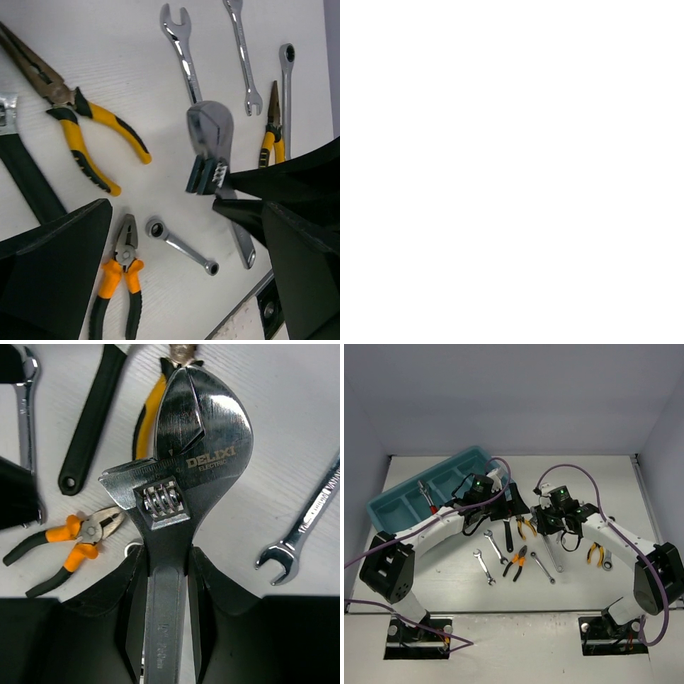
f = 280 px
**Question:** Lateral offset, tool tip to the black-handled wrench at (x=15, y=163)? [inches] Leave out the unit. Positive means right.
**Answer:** -5

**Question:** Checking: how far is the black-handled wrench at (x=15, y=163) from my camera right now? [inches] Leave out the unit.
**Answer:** 8

